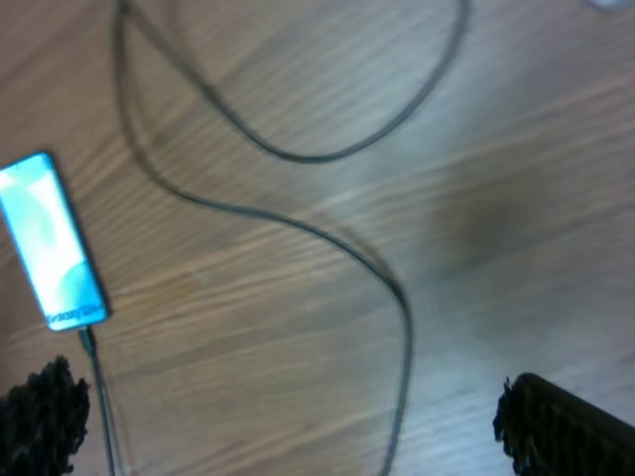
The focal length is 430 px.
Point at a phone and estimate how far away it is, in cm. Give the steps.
Location: (25, 183)
Edge pixels: (17, 161), (79, 326)
Size in pixels = sqrt((79 - 17)**2 + (326 - 161)**2) = 176 px
Real size ~ 15.6 cm
Distance from the camera = focal length * real size / size in pixels = 430 * 15.6 / 176 = 38.1 cm
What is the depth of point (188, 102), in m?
0.323
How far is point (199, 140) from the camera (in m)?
0.327
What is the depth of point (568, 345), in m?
0.281
